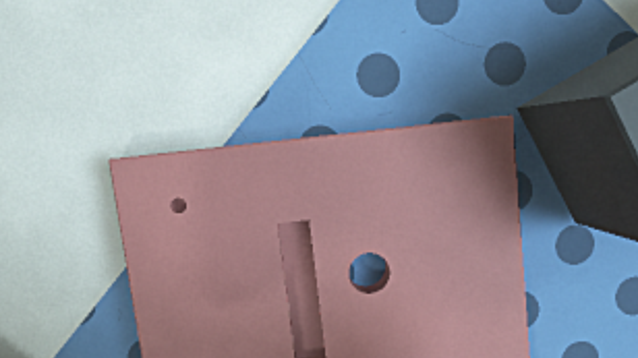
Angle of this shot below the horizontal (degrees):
86
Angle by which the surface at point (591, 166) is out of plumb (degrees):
0
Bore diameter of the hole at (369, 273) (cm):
1
